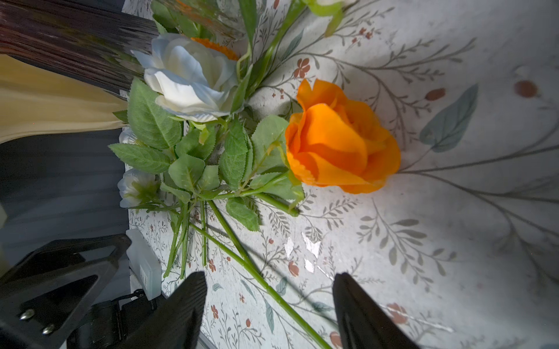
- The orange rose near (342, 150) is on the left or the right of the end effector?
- Right.
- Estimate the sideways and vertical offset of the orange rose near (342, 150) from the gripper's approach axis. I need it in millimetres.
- Move 34 millimetres to the right and 54 millimetres up.
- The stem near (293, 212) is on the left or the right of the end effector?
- Right.
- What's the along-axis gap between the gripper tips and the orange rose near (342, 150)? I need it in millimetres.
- Roughly 26 millimetres ahead of the tips.
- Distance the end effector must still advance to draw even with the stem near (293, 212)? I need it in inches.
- Roughly 3.1 inches ahead of the tips.
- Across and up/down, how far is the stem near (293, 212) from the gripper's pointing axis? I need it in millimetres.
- The in-plane displacement from the gripper axis to the stem near (293, 212) amounts to 19 millimetres to the right and 21 millimetres down.
